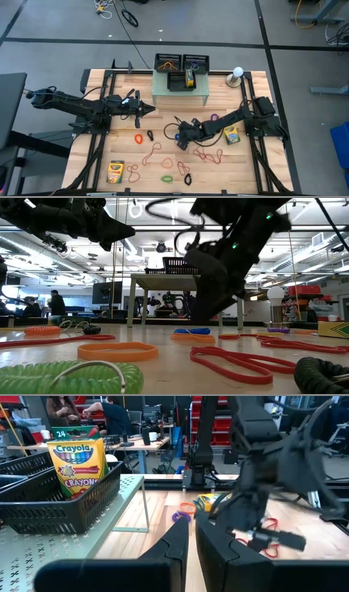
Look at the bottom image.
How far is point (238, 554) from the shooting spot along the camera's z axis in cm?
6.1

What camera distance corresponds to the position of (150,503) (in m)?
0.593

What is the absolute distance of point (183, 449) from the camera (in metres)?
3.481

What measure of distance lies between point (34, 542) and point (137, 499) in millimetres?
424

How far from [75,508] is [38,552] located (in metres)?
0.063

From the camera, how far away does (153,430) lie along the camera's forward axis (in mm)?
2168

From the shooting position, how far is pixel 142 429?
6.372 ft

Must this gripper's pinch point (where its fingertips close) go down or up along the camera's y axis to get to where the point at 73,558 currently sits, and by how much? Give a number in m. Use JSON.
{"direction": "down", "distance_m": 0.045}

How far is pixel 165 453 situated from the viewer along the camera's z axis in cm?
233.1

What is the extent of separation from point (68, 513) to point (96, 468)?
10.1cm

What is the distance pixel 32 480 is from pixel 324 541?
583mm

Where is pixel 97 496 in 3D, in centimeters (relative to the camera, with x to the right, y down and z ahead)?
(-10.2, 0.1, 22.9)

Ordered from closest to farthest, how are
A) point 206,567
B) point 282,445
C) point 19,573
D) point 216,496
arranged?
1. point 206,567
2. point 19,573
3. point 282,445
4. point 216,496

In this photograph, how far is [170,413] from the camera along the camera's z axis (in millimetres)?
3568

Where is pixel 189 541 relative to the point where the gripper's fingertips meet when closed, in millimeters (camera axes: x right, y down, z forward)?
(23, 92, 309)

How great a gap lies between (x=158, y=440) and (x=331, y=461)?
3474 millimetres

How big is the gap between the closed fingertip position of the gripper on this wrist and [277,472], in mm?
174

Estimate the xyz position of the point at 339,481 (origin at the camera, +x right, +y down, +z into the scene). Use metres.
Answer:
(0.624, -0.055, 0.667)

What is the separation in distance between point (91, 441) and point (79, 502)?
10.9 cm

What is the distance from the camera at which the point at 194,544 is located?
411 mm

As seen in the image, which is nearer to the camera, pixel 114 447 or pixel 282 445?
pixel 282 445

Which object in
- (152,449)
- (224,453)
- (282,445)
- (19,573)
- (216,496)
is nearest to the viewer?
(19,573)

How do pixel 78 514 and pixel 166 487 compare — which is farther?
pixel 166 487

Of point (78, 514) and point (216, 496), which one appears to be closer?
point (78, 514)

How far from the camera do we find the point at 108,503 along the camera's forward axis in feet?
0.887

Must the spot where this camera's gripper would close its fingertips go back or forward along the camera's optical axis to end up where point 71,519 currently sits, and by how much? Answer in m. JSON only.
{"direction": "forward", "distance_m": 0.084}

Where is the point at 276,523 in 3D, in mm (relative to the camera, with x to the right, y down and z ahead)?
(272, 76, 473)
